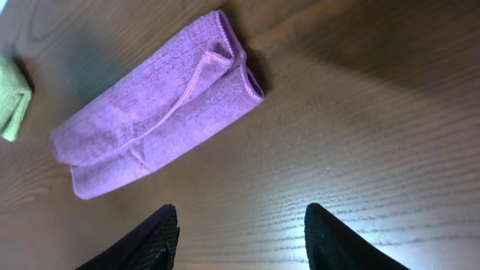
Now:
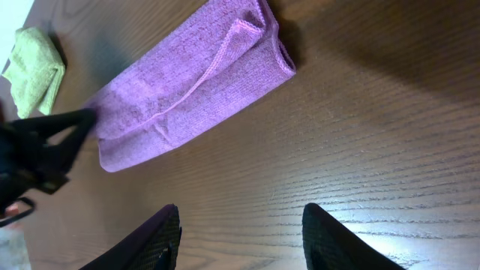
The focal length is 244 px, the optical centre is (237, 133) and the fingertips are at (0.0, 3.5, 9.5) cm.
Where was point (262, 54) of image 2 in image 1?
[232, 83]
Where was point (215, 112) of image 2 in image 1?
[191, 137]
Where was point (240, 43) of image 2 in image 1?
[211, 73]
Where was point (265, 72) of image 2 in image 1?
[236, 99]
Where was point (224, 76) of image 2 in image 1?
[198, 103]
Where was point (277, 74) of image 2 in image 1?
[246, 101]
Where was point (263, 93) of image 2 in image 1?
[235, 118]
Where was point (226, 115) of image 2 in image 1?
[201, 140]
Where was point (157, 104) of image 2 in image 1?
[133, 129]
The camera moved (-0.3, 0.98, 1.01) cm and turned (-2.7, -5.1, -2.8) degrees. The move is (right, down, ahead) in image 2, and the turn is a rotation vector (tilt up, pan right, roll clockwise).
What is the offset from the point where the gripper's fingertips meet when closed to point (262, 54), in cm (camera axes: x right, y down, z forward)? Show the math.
Same point in image 1: (232, 83)
Lens distortion: small, but there's too little parallax to triangulate reliably
Depth: about 18.7 cm
Right of the camera = (x - centre x) * depth / focal length = (262 - 237) * 18.7 / 244 = 1.9 cm
Down from the camera = (y - centre y) * depth / focal length = (54 - 133) * 18.7 / 244 = -6.1 cm
From the fingertips = (right, down, depth) - fingertips = (1.9, -6.1, 18.7) - (0.0, 3.5, 9.5) = (1.9, -9.6, 9.2) cm
Is that point where the fingertips would close? no
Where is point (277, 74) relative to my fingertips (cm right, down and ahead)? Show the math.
Same point in image 1: (246, 101)
Lens distortion: small
Without the rotation = (246, 101) rotated by (2.7, 5.1, 2.8) degrees = (270, 90)
Shift in y = 90 - 74 = 16 px
Pixels from centre = 90 - 133 = -43 px
Depth = (focal length * move down - pixels from centre * move ahead) / shift = (244 * 0.98 - (-43) * 1.01) / 16 = (239.12 - (-43.43)) / 16 = 282.55 / 16 = 17.7 cm
Right of the camera = (x - centre x) * depth / focal length = (277 - 237) * 17.7 / 244 = 2.9 cm
Down from the camera = (y - centre y) * depth / focal length = (74 - 133) * 17.7 / 244 = -4.3 cm
From the fingertips = (right, down, depth) - fingertips = (2.9, -4.3, 17.7) - (0.0, 3.5, 9.5) = (2.9, -7.8, 8.2) cm
Is that point where the fingertips would close? no
